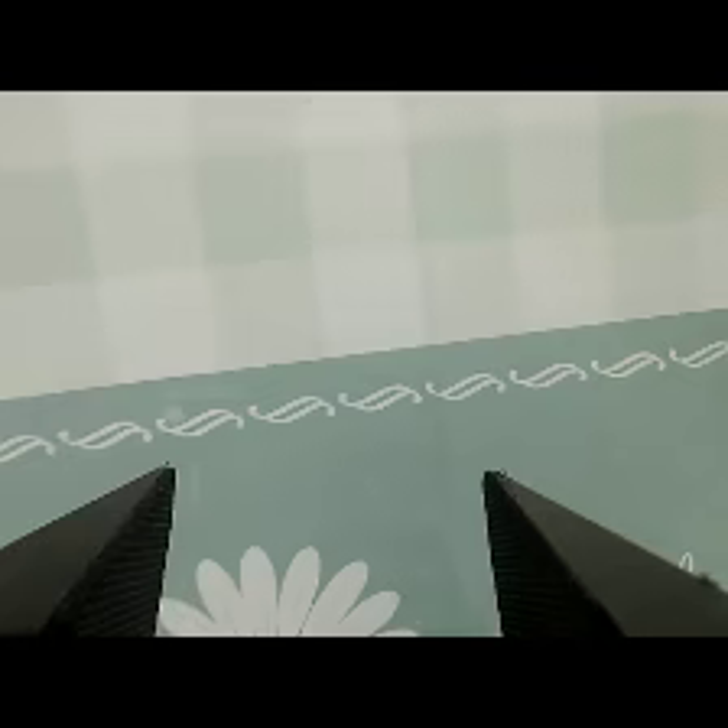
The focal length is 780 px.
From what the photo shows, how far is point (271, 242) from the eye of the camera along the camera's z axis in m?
0.291

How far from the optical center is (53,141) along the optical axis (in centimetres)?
27.2

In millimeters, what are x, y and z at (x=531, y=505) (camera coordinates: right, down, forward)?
(26, 18, 106)

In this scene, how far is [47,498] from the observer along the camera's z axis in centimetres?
29.1

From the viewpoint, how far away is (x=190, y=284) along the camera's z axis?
0.288 metres

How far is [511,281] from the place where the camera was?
0.310m

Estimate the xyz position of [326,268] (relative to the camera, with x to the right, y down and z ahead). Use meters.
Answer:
(-0.005, -0.041, 0.296)

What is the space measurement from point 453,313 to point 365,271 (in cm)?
3.9

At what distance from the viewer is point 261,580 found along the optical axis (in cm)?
31.1

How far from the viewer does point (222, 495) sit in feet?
0.993

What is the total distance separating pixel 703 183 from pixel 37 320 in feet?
0.875

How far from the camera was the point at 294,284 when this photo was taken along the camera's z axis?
29.5 cm

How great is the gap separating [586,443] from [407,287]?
0.336 feet

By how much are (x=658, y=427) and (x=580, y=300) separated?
2.63 inches

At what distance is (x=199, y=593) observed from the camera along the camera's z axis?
0.307 metres

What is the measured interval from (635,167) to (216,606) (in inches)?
9.53

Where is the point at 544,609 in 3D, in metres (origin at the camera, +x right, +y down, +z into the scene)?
(0.025, 0.029, 0.096)

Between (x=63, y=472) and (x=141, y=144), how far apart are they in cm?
12.3
